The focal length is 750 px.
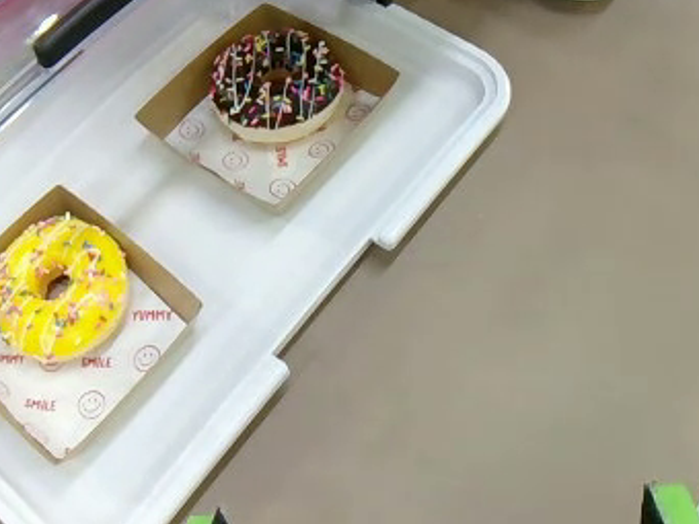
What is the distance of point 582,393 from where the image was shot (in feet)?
1.469

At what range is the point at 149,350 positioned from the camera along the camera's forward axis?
436 mm

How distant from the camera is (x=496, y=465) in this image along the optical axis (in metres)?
0.427

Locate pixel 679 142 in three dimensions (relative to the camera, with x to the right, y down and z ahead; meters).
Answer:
(0.256, -0.095, 0.538)

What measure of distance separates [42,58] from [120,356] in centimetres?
19.3

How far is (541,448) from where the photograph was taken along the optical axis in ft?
1.418

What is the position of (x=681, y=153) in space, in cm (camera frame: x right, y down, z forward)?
(25.6, -8.7, 53.4)

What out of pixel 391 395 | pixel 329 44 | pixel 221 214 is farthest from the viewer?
pixel 329 44

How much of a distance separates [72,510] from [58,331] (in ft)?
0.350

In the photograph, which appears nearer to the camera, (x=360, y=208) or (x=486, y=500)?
(x=486, y=500)

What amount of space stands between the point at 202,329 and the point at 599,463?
0.259 meters

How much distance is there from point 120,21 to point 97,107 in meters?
0.090

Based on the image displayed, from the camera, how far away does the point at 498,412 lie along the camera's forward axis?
0.443m

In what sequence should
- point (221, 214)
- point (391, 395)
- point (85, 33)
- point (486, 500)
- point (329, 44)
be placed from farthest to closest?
point (329, 44) → point (221, 214) → point (391, 395) → point (486, 500) → point (85, 33)

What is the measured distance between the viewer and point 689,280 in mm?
484

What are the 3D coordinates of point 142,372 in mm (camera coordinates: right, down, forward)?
(-124, 65, 430)

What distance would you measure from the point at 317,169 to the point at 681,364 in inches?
10.76

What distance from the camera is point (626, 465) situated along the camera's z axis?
426mm

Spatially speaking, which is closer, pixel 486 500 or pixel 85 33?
pixel 85 33

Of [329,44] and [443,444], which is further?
[329,44]

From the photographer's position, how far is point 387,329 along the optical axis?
0.467 m

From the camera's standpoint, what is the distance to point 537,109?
54.9 cm

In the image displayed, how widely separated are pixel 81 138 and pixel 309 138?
173 millimetres
